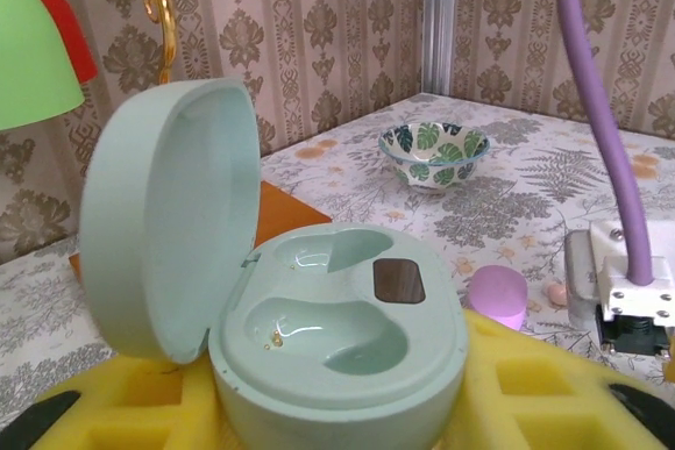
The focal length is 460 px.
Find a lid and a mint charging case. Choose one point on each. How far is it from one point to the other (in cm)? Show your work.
Lid: at (171, 197), depth ≈ 6.9 cm
Mint charging case: at (332, 330), depth ≈ 7.2 cm
Offset in the image plane ≈ 3.2 cm
Depth offset = 7.2 - 6.9 = 0.3 cm
Straight-line distance = √(offset in the image plane² + depth offset²) = √(3.2² + 0.3²) = 3.2 cm
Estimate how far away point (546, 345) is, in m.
0.071
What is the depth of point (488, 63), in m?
0.827
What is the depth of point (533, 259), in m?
0.398
